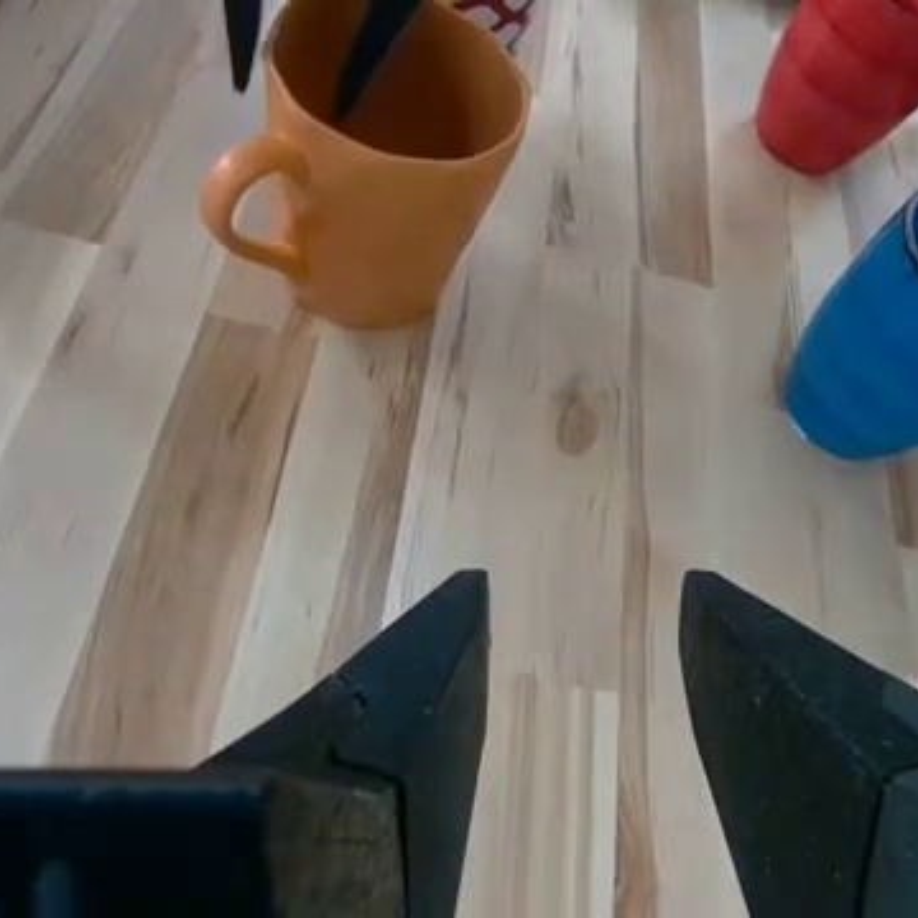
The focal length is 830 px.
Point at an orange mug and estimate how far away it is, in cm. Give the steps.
Position in the image: (393, 174)
Edge pixels: (269, 103), (484, 210)
Size in the image = √((484 - 269)² + (210 - 103)²) = 240 px
Physical size ≈ 7.7 cm
Depth = focal length × physical size / size in the image = 830 × 7.7 / 240 = 26.6 cm
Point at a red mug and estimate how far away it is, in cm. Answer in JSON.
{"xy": [868, 52], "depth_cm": 41.2}
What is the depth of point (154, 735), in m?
0.244
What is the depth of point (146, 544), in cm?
27.0
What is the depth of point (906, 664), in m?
0.340
